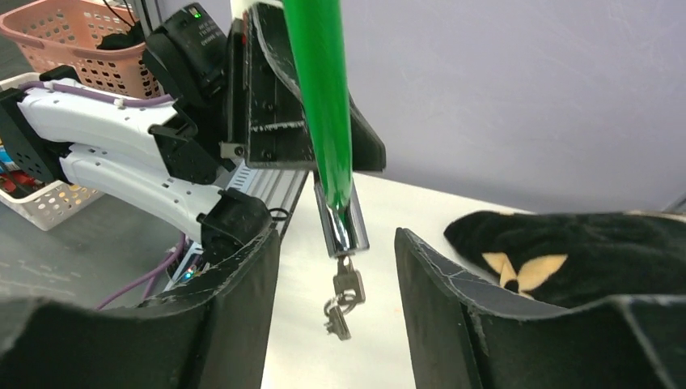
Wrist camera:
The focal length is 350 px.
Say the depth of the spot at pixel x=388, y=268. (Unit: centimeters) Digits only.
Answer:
57.5
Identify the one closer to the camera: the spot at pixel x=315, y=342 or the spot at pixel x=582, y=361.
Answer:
spot at pixel x=582, y=361
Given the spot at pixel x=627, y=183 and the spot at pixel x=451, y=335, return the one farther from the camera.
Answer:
spot at pixel x=627, y=183
